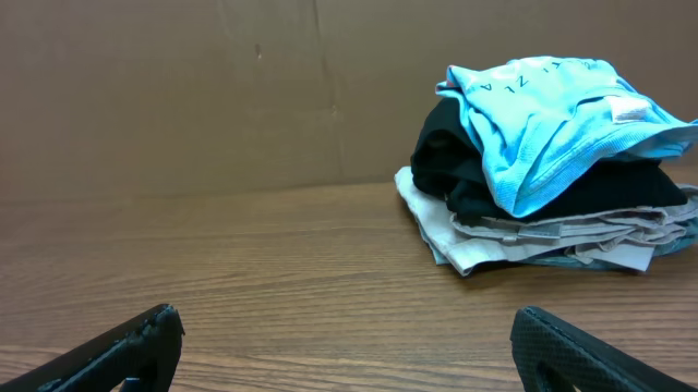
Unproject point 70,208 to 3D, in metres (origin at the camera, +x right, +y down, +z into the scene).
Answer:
(-0.567, 0.029, 0.721)

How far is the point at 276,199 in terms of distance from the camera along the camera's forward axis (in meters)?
0.629

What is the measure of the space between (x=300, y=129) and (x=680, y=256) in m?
0.524

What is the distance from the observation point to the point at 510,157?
31.2 cm

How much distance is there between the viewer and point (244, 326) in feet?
1.174

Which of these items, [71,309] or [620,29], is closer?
[71,309]

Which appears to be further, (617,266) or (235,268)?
(235,268)

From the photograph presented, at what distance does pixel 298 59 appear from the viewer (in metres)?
0.554

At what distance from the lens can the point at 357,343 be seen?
32.0 cm

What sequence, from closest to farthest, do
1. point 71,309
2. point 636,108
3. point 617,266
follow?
point 636,108, point 617,266, point 71,309

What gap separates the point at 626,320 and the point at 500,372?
130 mm

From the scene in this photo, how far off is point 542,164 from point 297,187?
452 millimetres

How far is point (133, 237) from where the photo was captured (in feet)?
1.860

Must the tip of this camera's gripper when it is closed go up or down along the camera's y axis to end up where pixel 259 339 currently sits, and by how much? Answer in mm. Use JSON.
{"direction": "down", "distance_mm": 105}

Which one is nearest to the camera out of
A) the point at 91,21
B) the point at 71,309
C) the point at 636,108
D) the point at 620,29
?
the point at 636,108

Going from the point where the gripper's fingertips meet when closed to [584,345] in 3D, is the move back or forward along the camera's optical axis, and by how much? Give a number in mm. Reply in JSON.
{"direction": "back", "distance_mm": 26}

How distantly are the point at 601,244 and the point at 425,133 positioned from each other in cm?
20.4

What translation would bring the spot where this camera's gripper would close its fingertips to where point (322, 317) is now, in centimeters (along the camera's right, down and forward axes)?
(-2.3, 8.9, 26.0)

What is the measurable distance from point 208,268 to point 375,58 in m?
0.390

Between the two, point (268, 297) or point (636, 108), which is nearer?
point (636, 108)

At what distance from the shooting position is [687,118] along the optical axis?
542 mm

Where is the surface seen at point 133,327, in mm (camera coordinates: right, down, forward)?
(-46, 29, 76)

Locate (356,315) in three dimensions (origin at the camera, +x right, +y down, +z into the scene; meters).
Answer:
(0.010, 0.120, 0.352)

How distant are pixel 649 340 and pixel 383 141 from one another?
1.398ft

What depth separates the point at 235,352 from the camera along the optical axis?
328 millimetres

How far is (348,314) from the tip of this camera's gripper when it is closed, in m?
0.274

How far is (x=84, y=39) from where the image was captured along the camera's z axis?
571 mm
